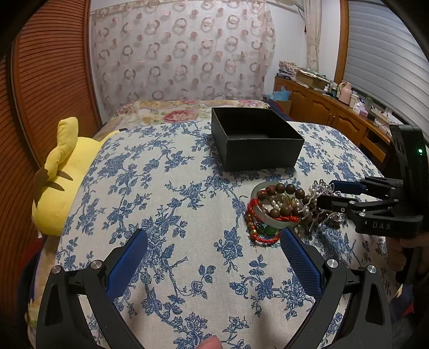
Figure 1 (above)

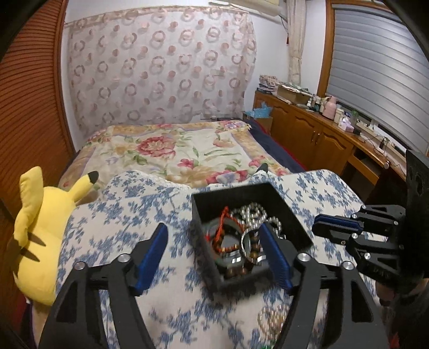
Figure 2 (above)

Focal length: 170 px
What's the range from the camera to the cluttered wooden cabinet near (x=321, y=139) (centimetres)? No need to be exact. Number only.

122

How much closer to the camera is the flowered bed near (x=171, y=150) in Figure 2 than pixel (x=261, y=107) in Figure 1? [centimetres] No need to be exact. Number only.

31

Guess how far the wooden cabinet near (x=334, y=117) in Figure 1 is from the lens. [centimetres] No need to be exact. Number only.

114

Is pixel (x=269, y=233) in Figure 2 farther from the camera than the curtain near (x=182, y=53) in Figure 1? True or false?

False

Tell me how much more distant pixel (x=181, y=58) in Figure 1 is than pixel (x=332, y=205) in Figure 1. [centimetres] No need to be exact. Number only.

139

